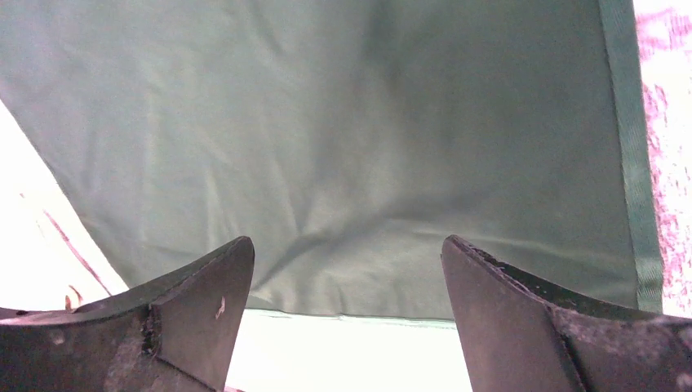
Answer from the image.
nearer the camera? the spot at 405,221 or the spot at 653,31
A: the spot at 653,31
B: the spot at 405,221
A
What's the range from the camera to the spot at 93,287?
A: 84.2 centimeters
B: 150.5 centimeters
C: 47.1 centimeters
C
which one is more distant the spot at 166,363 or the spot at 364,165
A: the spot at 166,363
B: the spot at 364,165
B
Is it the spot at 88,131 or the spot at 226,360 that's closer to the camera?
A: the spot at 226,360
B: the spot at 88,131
A
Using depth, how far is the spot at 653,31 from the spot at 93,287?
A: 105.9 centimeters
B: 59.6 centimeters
B
